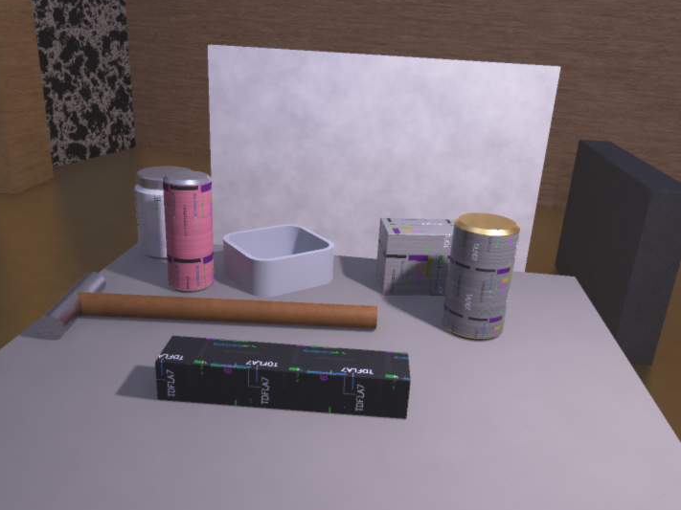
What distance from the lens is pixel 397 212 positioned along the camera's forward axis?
1174 millimetres

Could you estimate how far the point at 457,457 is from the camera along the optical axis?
0.458 meters

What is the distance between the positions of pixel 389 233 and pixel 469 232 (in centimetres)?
12.6

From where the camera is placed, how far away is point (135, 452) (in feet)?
1.462

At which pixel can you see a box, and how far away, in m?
(414, 255), 0.713 m

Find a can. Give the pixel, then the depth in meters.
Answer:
[479,275], 0.604 meters

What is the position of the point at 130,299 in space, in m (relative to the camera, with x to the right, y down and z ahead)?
(-0.217, 0.046, 0.628)

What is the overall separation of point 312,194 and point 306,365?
71.3 centimetres

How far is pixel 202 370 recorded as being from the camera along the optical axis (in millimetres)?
494

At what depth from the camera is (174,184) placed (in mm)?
657

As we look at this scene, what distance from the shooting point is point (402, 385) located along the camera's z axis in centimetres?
48.8

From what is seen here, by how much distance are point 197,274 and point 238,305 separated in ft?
0.313

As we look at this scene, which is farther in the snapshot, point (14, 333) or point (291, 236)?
point (14, 333)

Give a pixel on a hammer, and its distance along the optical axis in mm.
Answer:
(194, 309), 626 mm

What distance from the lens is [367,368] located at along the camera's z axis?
49.8 cm

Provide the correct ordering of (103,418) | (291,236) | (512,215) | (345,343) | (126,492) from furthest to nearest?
(512,215), (291,236), (345,343), (103,418), (126,492)

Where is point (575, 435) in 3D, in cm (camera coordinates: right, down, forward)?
(19.1, 14.7, 49.0)

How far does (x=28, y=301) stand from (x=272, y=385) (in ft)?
5.975

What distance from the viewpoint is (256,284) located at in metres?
0.702

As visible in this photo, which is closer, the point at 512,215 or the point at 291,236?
the point at 291,236
